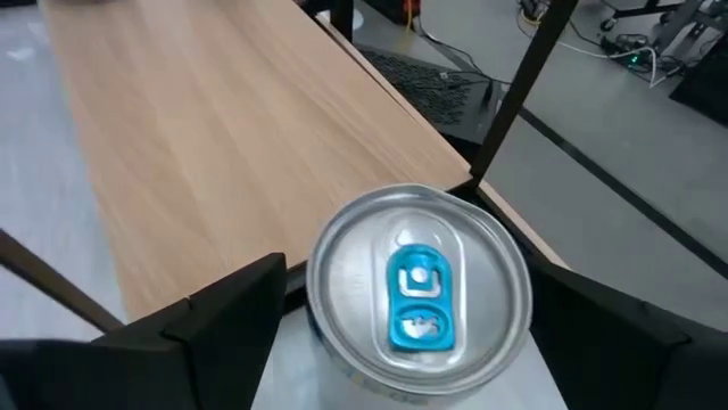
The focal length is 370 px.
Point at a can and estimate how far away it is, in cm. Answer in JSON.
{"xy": [418, 285], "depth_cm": 9.0}
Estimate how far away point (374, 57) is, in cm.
91.1
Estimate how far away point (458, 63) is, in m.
2.123
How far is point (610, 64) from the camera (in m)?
2.296
